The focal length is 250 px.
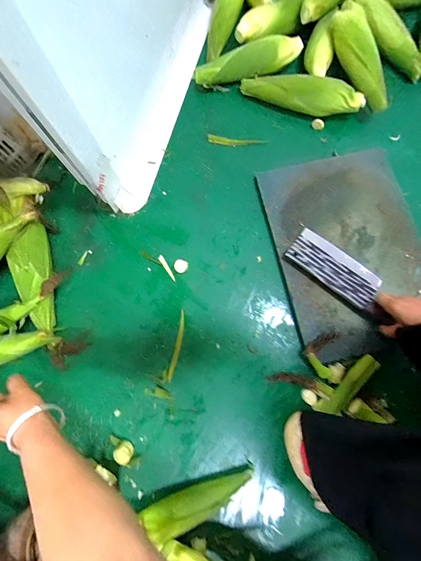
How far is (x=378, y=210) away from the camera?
57.0cm

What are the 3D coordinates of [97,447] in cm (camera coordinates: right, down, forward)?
(-21.6, 31.8, 48.5)

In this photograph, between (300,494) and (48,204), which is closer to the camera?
(300,494)

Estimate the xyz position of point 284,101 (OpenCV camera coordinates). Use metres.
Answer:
(0.184, -0.447, 0.633)

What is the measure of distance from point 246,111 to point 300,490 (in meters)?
0.834

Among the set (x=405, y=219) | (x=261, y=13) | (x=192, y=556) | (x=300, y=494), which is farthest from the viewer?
(x=261, y=13)

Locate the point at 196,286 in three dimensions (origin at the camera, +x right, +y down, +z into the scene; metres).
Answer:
(-0.030, 0.014, 0.548)

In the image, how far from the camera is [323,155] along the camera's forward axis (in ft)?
2.098

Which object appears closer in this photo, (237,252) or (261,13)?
(237,252)

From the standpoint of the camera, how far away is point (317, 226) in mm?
562

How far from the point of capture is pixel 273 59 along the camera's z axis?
2.029 feet

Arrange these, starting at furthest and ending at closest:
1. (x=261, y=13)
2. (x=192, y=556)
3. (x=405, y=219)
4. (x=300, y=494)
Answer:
(x=261, y=13)
(x=405, y=219)
(x=300, y=494)
(x=192, y=556)

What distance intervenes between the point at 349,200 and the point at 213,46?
52.8 centimetres

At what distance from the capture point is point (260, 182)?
58.4 cm

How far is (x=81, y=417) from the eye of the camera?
19.56 inches

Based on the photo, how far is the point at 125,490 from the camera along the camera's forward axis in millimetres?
464

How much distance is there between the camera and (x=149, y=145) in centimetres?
62.3

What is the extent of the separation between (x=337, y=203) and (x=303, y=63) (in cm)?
37.9

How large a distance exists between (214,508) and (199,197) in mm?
616

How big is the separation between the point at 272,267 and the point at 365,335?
0.747 feet

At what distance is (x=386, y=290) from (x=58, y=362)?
69.0cm

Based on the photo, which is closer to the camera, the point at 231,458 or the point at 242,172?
the point at 231,458

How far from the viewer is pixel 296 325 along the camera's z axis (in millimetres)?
521
